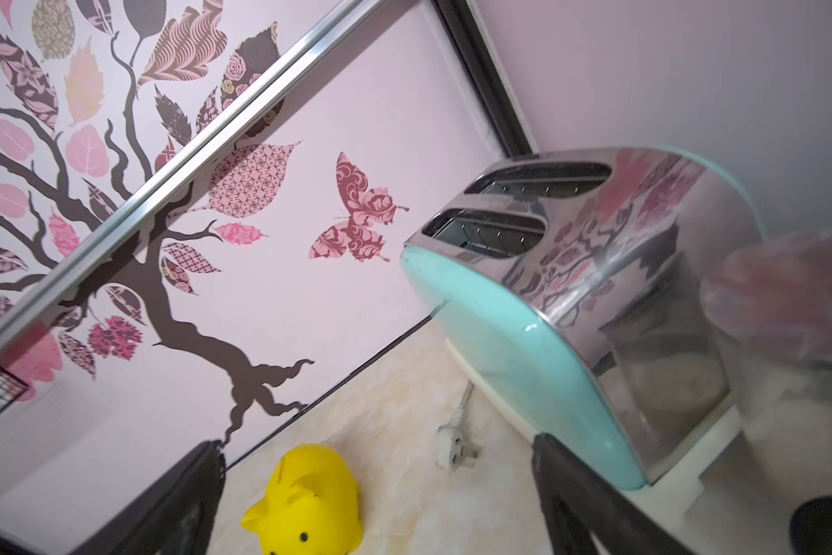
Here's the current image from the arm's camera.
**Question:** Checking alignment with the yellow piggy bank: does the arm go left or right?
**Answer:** left

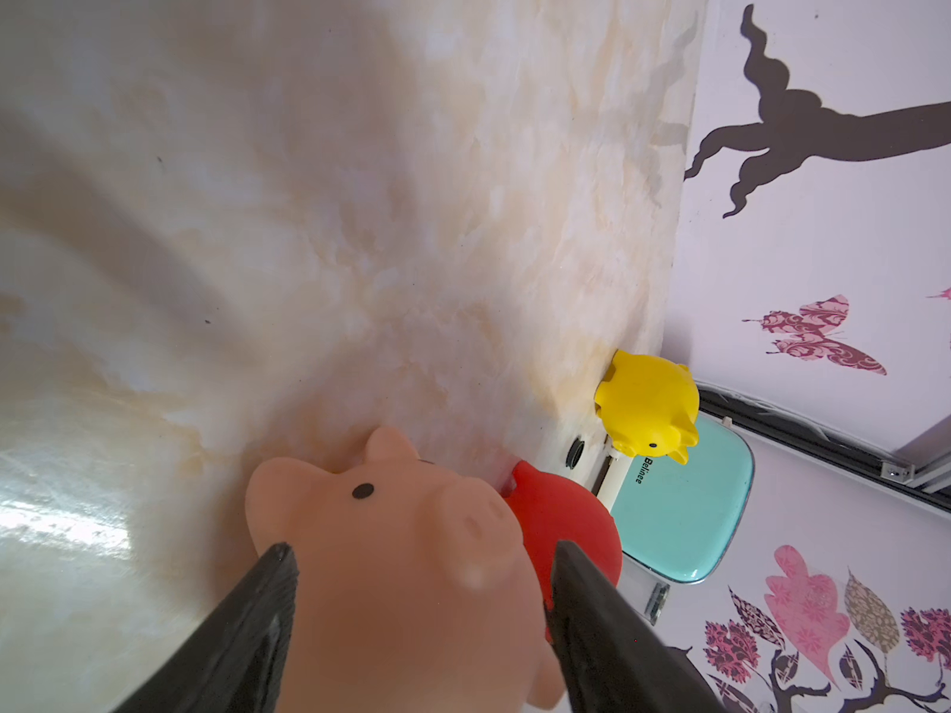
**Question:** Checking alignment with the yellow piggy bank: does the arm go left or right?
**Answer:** right

